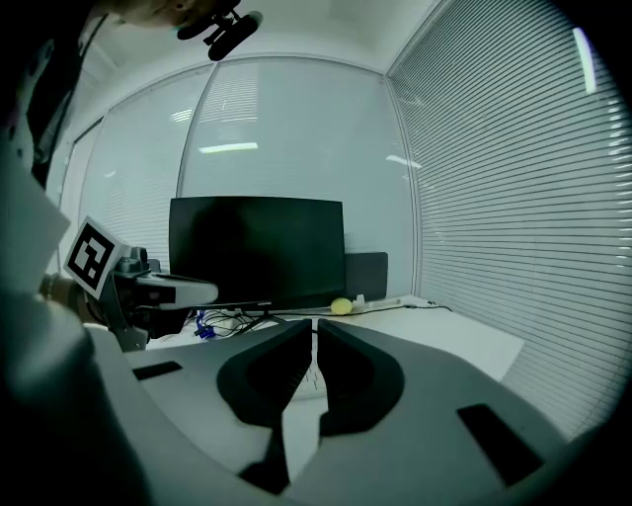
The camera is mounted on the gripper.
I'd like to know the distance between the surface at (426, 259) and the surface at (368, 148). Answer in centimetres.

67.6 cm

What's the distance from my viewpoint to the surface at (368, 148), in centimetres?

69.6 cm

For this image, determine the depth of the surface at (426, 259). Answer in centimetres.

70.3 cm

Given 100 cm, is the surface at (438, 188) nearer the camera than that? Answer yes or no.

yes

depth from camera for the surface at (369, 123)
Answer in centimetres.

69.1 cm

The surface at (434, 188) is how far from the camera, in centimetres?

60.5 cm

